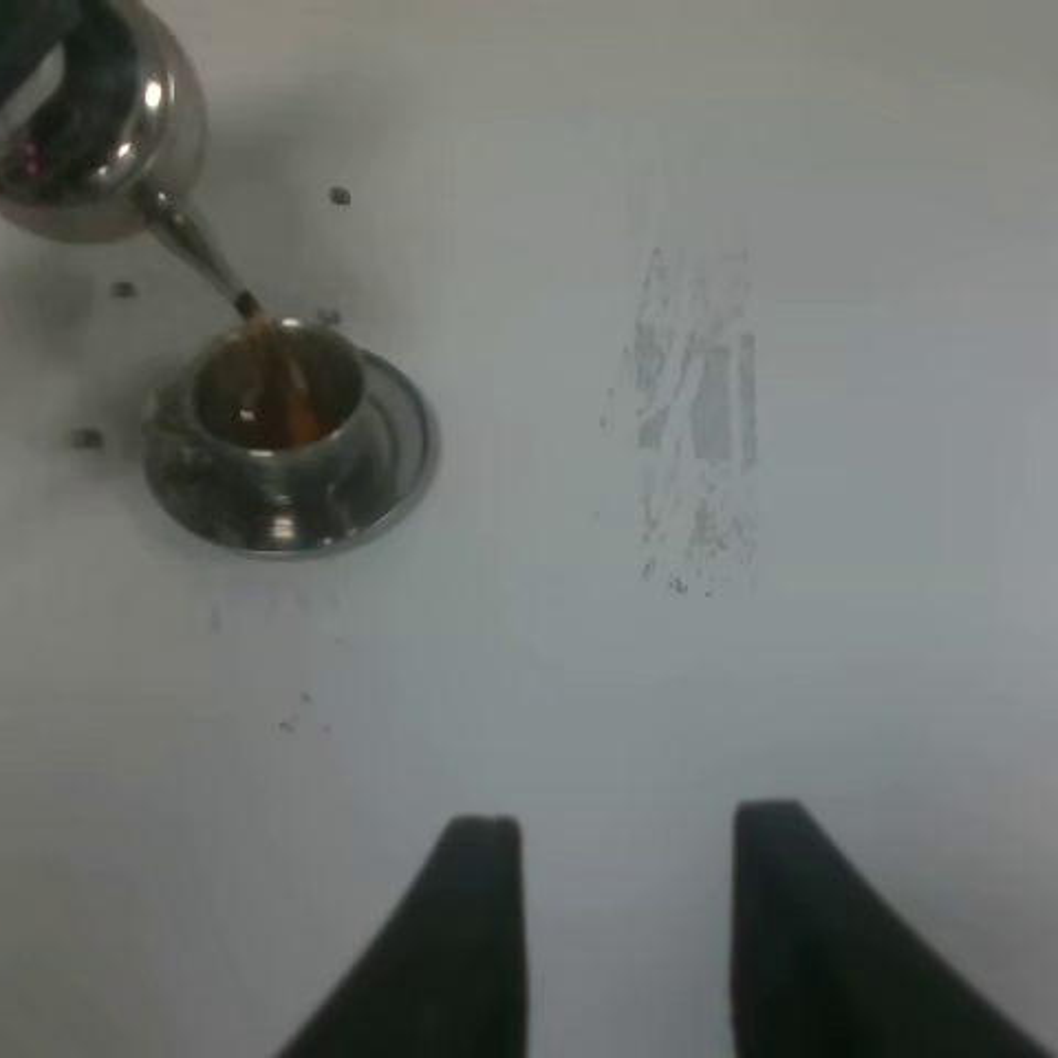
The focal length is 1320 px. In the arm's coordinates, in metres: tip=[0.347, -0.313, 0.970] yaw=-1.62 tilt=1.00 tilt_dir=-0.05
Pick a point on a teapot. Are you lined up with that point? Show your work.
Teapot: pixel (91, 122)
Spot straight below the gripper: below the image
Gap right in the image ≈ -0.122 m
Gap up in the image ≈ 0.237 m
Image right, in the arm's axes = (cos(yaw), sin(yaw)) = (cos(-1.62), sin(-1.62)) = (-0.049, -0.999)
Image up, in the arm's axes = (-sin(yaw), cos(yaw)) = (0.999, -0.049)
Move = gap right × image right + gap up × image up = -0.122 × (-0.049, -0.999) + 0.237 × (0.999, -0.049) = (0.243, 0.110) m
New position = tip + move = (0.347, -0.313) + (0.243, 0.110) = (0.590, -0.203) m
Length of the move = √(0.243² + 0.110²) = 0.267 m
Lined up (within 0.02 m)? 0.267 ≥ 0.02, so no
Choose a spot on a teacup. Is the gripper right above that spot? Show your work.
Teacup: pixel (274, 411)
Spot straight below the gripper: below the image
Gap right in the image ≈ -0.097 m
Gap up in the image ≈ 0.241 m
Image right, in the arm's axes = (cos(yaw), sin(yaw)) = (cos(-1.62), sin(-1.62)) = (-0.049, -0.999)
Image up, in the arm's axes = (-sin(yaw), cos(yaw)) = (0.999, -0.049)
Move = gap right × image right + gap up × image up = -0.097 × (-0.049, -0.999) + 0.241 × (0.999, -0.049) = (0.246, 0.085) m
New position = tip + move = (0.347, -0.313) + (0.246, 0.085) = (0.593, -0.228) m
Length of the move = √(0.246² + 0.085²) = 0.260 m
Lined up (within 0.02 m)? 0.260 ≥ 0.02, so no
